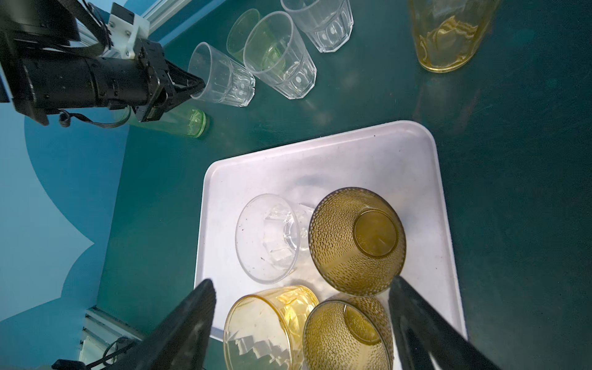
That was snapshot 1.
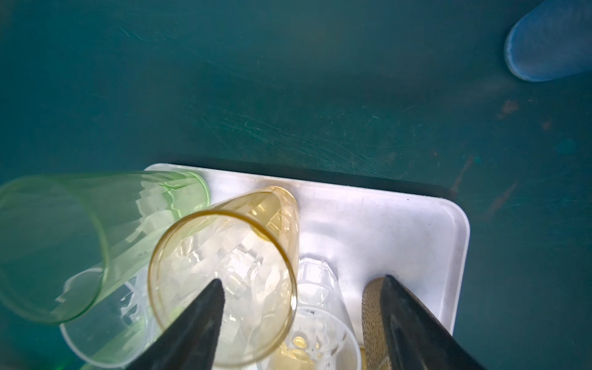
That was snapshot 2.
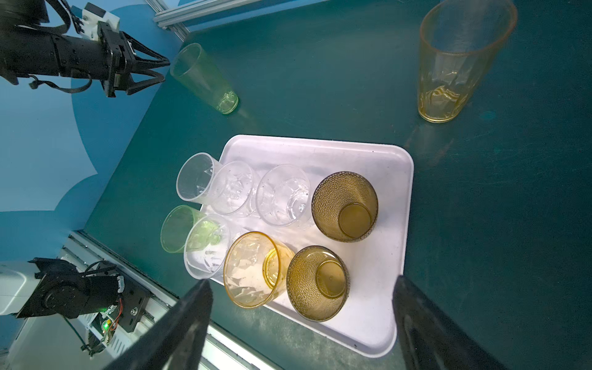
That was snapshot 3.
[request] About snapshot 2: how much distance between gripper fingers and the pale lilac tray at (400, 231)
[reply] 189 millimeters.
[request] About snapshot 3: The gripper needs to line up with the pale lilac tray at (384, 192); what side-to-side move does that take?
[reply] 135 millimeters to the right.
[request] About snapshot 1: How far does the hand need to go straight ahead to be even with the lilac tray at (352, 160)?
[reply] 195 millimeters.
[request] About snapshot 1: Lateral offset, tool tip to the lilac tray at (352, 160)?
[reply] 74 millimeters to the right.
